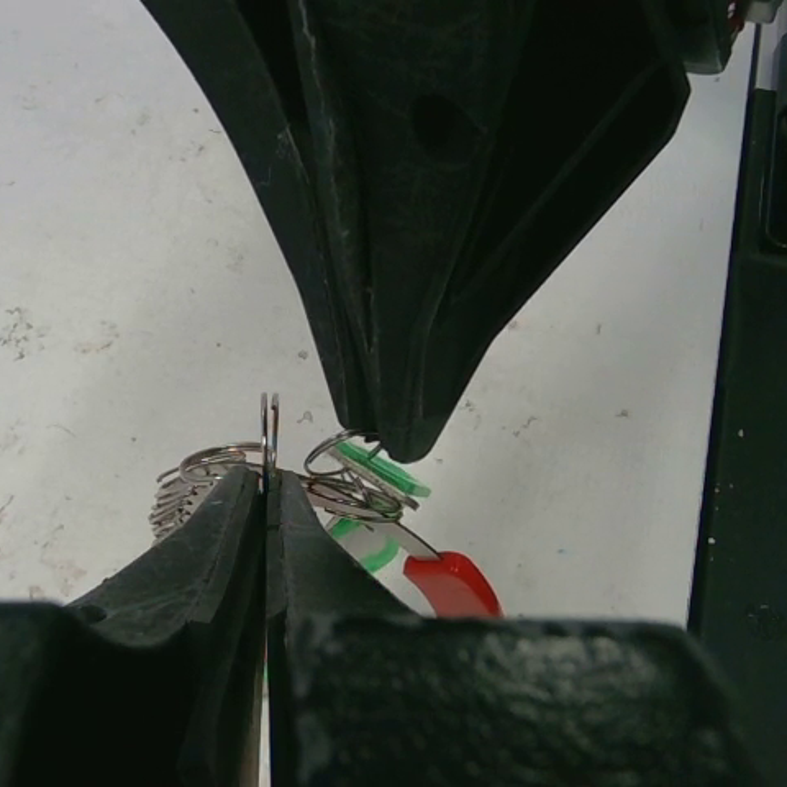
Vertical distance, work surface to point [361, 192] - 23.2 centimeters
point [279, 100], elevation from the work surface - 24.3 centimeters
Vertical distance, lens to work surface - 29.8 centimeters
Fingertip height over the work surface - 16.3 centimeters
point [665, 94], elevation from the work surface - 22.5 centimeters
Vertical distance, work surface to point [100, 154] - 0.0 centimeters
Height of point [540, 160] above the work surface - 22.4 centimeters
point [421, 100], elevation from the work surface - 24.9 centimeters
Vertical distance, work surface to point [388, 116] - 24.5 centimeters
